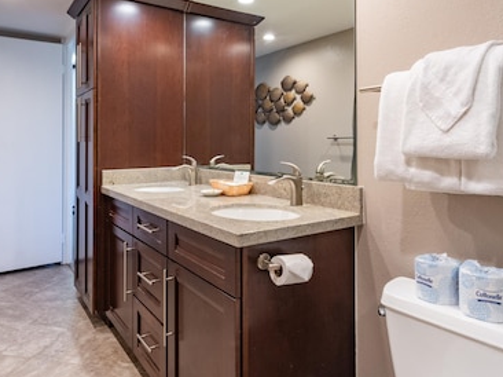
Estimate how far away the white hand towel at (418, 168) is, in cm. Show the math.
Endpoints: (408, 70), (408, 188)
True size: about 35.9 cm
Apparent size = 188 - 70 = 118 px
Focal length: about 420 px
Depth = focal length * true size / apparent size = 420 * 35.9 / 118 = 127.8 cm
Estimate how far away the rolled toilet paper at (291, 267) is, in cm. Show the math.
Endpoints: (268, 269), (313, 269)
True size: about 14.1 cm
Apparent size = 313 - 268 = 45 px
Depth = focal length * true size / apparent size = 420 * 14.1 / 45 = 131.6 cm
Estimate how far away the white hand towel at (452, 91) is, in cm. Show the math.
Endpoints: (486, 42), (444, 131)
True size: about 26.5 cm
Apparent size = sqrt((486 - 444)^2 + (131 - 42)^2) = 98 px
Depth = focal length * true size / apparent size = 420 * 26.5 / 98 = 113.6 cm
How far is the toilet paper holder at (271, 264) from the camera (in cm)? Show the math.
Endpoints: (256, 259), (282, 271)
True size: about 9.1 cm
Apparent size = sqrt((282 - 256)^2 + (271 - 259)^2) = 29 px
Depth = focal length * true size / apparent size = 420 * 9.1 / 29 = 131.8 cm
